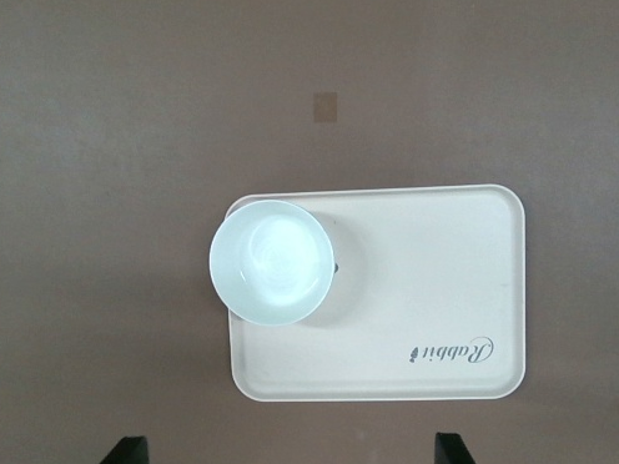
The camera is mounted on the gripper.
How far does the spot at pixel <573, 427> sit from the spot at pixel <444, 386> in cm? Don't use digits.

Fourteen centimetres

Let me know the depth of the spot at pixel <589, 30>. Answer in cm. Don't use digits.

Forty-seven centimetres

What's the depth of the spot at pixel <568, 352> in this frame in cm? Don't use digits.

Forty-eight centimetres

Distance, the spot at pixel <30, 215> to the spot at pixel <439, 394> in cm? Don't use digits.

Forty-nine centimetres

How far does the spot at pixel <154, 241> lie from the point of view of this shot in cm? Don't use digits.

Fifty-three centimetres

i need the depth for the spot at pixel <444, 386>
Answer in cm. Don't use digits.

Forty-nine centimetres

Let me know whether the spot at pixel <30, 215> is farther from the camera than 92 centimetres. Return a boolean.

False

